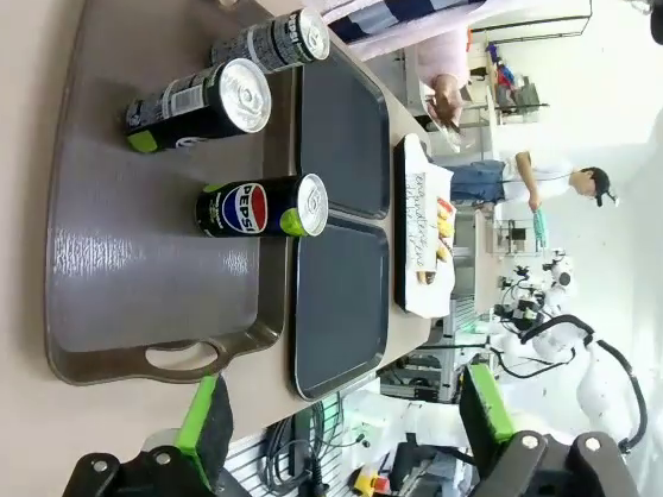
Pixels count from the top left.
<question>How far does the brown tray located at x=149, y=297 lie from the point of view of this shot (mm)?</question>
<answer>342 mm</answer>
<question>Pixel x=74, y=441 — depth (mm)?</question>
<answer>268 mm</answer>
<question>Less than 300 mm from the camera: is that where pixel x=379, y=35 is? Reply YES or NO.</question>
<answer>NO</answer>
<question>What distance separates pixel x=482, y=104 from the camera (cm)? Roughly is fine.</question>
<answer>361 cm</answer>
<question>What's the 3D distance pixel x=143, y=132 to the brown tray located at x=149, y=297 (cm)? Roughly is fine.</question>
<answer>14 cm</answer>
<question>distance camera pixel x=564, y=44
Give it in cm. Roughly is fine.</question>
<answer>336 cm</answer>
